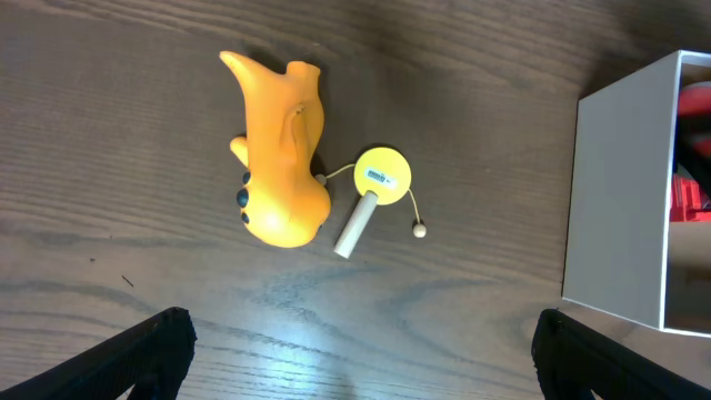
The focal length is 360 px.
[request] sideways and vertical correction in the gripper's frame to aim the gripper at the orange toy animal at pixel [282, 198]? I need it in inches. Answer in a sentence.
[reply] The in-plane displacement from the gripper axis to the orange toy animal at pixel [282, 198] amounts to 2.1 inches left and 1.5 inches down.
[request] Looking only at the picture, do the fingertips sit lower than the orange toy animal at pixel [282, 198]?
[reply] Yes.
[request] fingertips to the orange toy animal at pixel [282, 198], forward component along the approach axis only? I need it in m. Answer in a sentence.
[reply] The forward distance from the fingertips along the gripper's pointing direction to the orange toy animal at pixel [282, 198] is 0.156 metres.
